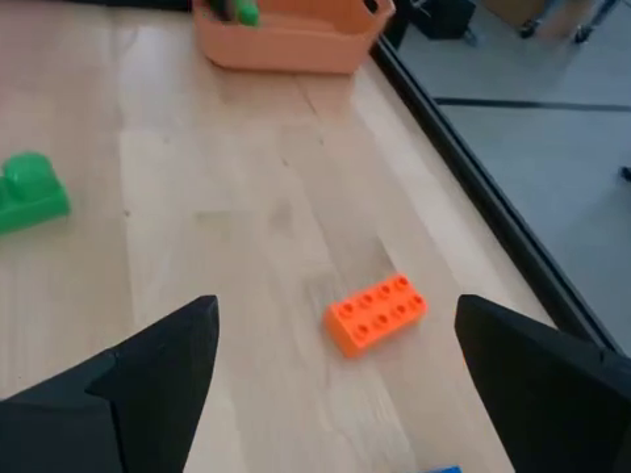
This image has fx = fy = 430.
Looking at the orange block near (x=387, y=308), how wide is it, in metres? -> 0.031 metres.
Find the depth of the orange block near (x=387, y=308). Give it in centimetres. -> 27.1 centimetres.
